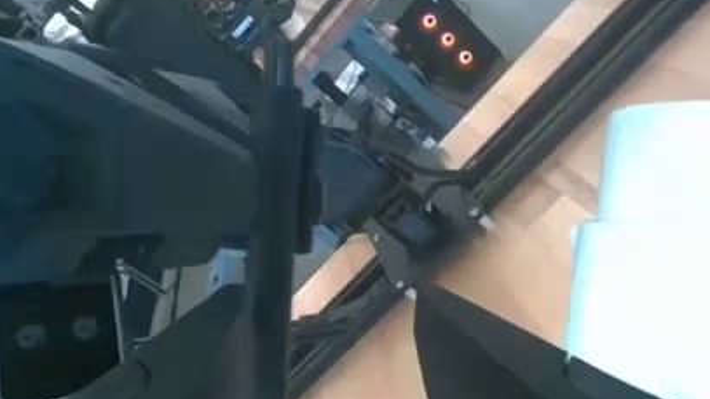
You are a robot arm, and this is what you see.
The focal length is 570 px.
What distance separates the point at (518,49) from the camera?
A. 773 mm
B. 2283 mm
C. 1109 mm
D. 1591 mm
B
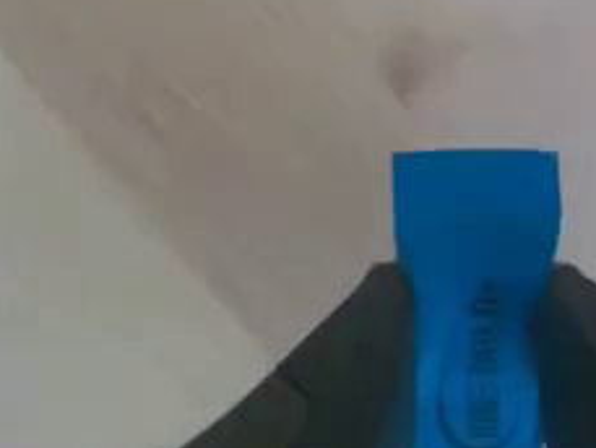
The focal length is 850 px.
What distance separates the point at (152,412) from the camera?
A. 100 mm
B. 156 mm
B
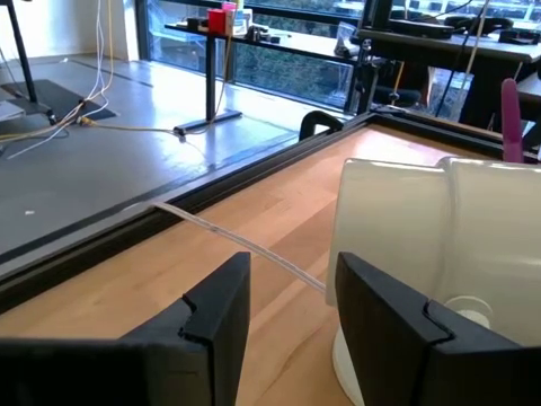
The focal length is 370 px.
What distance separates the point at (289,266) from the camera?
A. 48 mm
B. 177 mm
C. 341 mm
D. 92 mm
C
